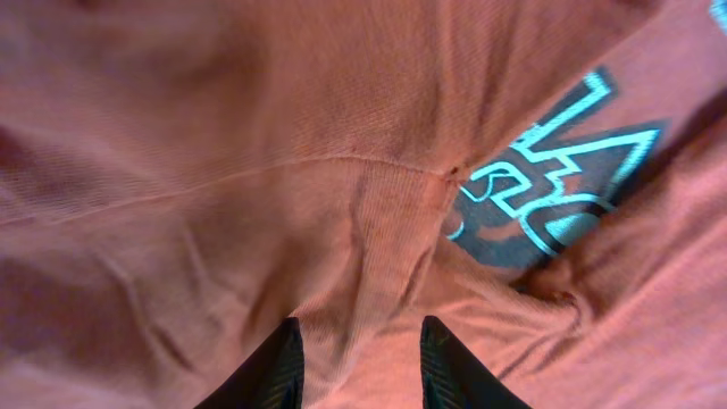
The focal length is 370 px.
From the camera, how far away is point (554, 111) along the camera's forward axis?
0.085 metres

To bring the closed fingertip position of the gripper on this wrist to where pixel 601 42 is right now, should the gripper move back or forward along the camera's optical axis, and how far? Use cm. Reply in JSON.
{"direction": "back", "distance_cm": 1.8}

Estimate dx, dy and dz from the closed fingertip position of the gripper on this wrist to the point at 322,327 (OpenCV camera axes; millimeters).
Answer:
(-11, 2, 12)

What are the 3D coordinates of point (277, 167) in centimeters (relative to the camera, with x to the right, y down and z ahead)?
(-2.2, -0.9, 9.2)

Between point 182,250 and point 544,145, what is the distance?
0.098 meters

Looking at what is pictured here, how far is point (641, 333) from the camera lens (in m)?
0.104

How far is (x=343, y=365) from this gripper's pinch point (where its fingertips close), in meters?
0.024

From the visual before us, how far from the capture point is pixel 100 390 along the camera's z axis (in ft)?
0.372

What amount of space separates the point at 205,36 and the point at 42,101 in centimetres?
4.1

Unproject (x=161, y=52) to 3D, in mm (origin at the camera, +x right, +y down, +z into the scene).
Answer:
(-46, -35, 83)

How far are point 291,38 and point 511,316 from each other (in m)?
0.090

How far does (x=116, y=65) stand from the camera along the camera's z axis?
8.3 centimetres

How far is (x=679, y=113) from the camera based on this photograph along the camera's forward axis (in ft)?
0.267

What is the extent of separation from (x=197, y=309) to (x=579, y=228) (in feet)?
0.355

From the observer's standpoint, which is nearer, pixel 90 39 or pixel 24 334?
pixel 90 39

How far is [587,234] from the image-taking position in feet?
0.311

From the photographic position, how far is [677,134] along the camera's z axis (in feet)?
0.273

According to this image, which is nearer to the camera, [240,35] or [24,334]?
[240,35]

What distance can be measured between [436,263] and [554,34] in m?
0.061

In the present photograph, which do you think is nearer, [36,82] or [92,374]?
[36,82]

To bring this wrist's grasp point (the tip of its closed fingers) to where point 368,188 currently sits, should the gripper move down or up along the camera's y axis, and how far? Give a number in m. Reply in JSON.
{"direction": "up", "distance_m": 0.038}

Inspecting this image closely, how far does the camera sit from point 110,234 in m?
0.099

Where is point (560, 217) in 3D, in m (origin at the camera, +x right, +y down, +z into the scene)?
(0.051, 0.003, 0.095)

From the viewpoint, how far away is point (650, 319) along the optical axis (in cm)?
10.2

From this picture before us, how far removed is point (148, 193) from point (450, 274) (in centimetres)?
8.2
